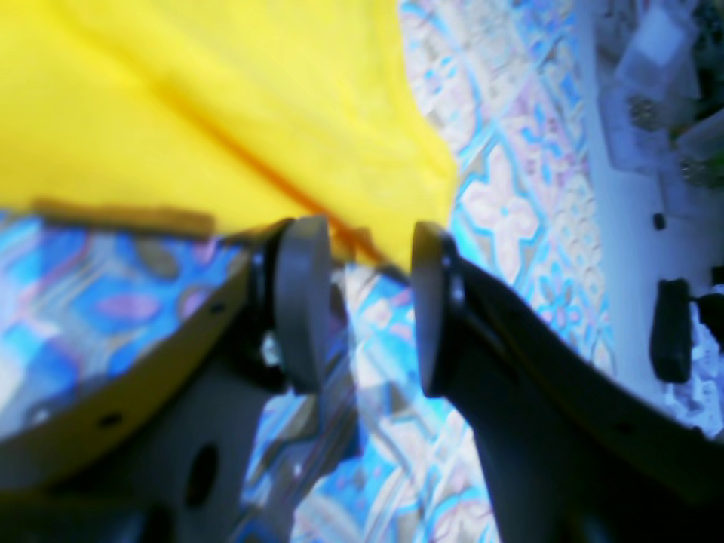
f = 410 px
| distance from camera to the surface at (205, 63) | 5.3 in |
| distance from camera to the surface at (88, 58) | 4.8 in |
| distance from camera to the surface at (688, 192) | 20.5 in |
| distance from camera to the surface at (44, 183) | 4.4 in |
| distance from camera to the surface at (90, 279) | 4.6 in |
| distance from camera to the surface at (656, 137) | 18.1 in |
